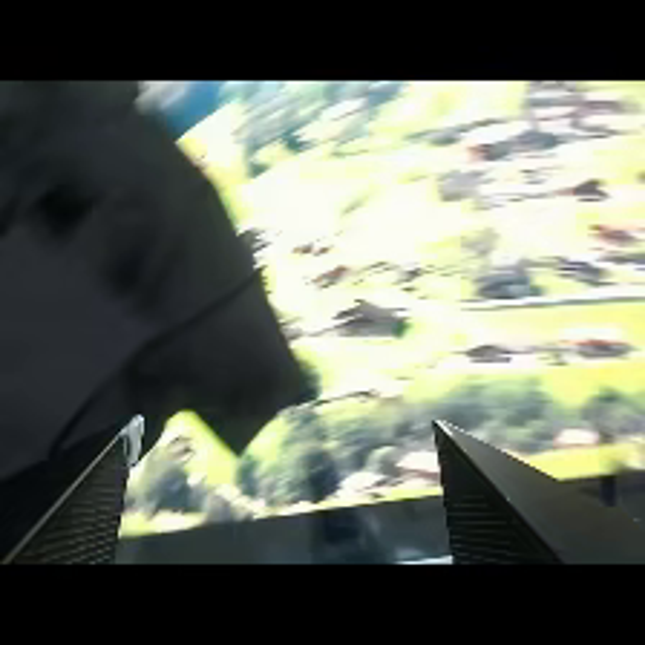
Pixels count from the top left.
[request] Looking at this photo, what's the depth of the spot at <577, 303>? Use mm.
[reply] 402 mm or so.
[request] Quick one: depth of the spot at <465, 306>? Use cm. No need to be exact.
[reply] About 40 cm.
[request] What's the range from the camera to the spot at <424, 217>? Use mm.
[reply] Looks like 401 mm.
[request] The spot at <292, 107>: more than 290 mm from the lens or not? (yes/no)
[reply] Yes.
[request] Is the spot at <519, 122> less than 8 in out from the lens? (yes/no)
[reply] No.
